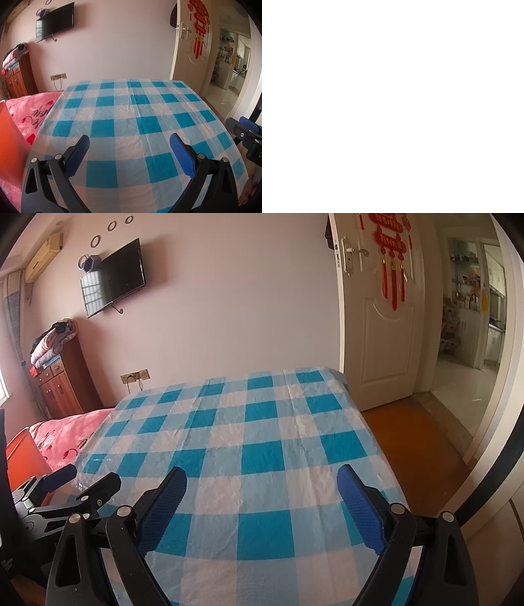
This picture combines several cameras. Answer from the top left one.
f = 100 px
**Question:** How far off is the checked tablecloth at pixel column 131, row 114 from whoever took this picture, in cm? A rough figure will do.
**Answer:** roughly 27 centimetres

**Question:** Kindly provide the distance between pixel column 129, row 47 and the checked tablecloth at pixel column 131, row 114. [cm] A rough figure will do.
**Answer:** roughly 120 centimetres

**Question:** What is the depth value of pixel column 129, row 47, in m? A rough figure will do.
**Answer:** roughly 1.16 metres

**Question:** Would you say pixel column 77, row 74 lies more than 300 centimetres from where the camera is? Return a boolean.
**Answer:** false

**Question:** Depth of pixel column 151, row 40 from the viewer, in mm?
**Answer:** roughly 1101 millimetres

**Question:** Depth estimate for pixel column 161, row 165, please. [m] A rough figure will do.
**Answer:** roughly 0.16 metres

